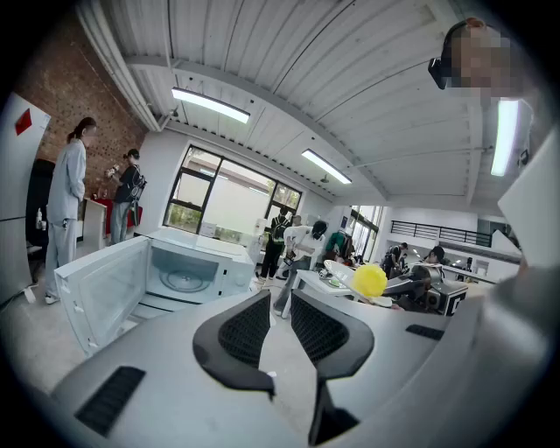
Input: Estimate how far the spot at (161,187) lies from the spot at (190,170) in the physical scene. [m] Roughly is fine.
Output: about 0.9m
Input: Would you say the spot at (161,187) is behind the spot at (190,170), depth-wise, from the camera's view? Reply YES or NO.
Output: NO
Input: Tell me which of the spot at (226,127) and the spot at (311,196) is more distant from the lens.
Output: the spot at (311,196)
